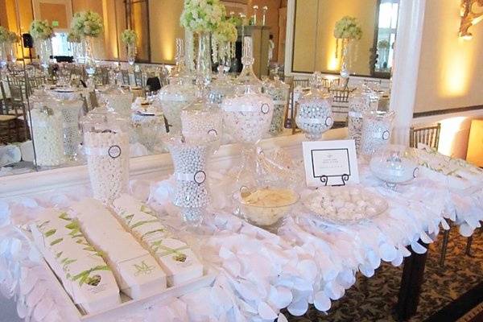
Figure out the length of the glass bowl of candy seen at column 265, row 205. 0.21 metres
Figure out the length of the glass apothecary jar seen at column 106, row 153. 0.31 metres
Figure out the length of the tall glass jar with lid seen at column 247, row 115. 0.55 metres
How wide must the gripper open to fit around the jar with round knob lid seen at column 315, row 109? 0.15 metres
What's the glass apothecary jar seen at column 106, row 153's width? 0.15 metres
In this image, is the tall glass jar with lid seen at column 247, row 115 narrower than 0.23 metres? yes
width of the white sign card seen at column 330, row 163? 0.21 metres
